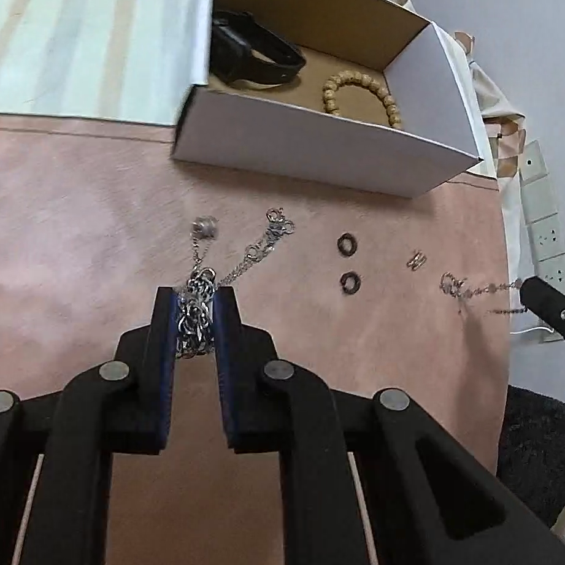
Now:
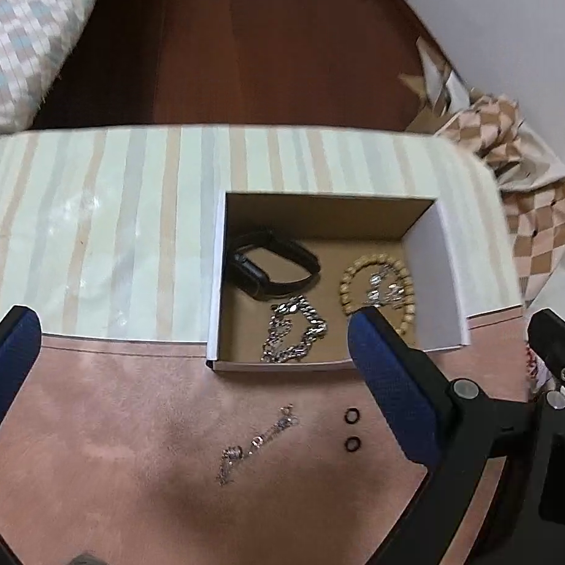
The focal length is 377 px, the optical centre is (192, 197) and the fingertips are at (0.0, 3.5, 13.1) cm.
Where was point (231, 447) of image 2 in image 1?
[197, 269]
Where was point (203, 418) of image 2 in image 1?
[157, 224]
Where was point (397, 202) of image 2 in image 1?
[394, 10]
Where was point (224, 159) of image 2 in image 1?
out of view
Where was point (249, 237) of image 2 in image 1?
[226, 14]
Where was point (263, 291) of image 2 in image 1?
[240, 72]
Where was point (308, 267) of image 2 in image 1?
[292, 58]
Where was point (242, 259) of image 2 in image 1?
[221, 26]
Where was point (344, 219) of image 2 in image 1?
[331, 24]
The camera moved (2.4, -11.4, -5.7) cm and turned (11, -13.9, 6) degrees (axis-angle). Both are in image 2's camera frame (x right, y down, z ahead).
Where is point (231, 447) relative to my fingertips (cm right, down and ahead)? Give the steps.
Same point in image 1: (197, 269)
Lens distortion: too large to triangulate
Depth by eye ≈ 23.4 cm
Right of the camera ≈ 2.9 cm
Down from the camera ≈ 18.5 cm
From the fingertips = (right, down, depth) - fingertips = (2.9, 18.5, 23.4) - (0.0, 3.5, 13.1) = (2.9, 15.0, 10.3) cm
Would the fingertips close on that exact spot? no
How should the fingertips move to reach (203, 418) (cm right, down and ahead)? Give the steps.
Same point in image 1: (157, 224)
Lens distortion: too large to triangulate
Depth by eye ≈ 24.7 cm
Right of the camera ≈ 0.9 cm
Down from the camera ≈ 16.5 cm
From the fingertips = (right, down, depth) - fingertips = (0.9, 16.5, 24.7) - (0.0, 3.5, 13.1) = (0.9, 13.0, 11.6) cm
Would the fingertips close on that exact spot? no
